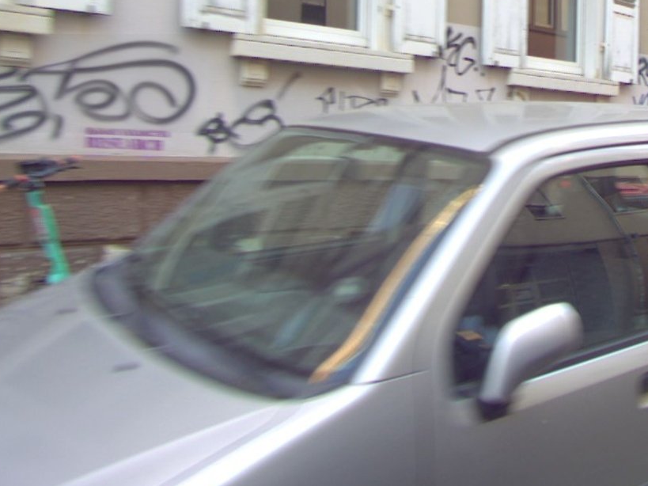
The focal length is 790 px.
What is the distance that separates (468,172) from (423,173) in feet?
0.38

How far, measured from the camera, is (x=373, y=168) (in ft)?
6.90

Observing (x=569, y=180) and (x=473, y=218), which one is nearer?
(x=569, y=180)

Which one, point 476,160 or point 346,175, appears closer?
point 476,160

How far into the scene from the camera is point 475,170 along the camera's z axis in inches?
74.7

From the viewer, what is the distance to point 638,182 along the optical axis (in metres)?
2.29

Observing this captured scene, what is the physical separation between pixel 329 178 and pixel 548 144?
2.01 feet

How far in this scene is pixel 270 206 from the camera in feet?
7.59

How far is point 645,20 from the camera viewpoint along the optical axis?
25.5ft

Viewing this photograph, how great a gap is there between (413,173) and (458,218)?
1.29 metres

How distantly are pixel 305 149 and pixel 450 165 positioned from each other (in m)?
0.64

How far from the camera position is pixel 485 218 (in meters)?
3.04

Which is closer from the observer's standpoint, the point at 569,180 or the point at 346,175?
the point at 346,175

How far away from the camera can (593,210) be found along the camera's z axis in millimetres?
3966

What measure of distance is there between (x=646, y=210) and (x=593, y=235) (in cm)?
30

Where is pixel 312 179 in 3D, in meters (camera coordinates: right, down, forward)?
(-0.03, -0.17, 2.24)

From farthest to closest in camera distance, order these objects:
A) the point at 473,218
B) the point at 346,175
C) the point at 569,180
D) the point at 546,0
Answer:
the point at 546,0 > the point at 473,218 > the point at 569,180 > the point at 346,175

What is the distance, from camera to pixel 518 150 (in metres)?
1.84

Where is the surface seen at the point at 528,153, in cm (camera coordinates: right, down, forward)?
(48, -20, 182)

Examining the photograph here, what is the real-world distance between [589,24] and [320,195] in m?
6.28

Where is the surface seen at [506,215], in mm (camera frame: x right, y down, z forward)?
(704, -99, 2971)

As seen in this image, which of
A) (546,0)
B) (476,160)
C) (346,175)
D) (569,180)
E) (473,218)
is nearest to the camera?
(476,160)

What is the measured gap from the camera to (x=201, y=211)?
2.55 metres
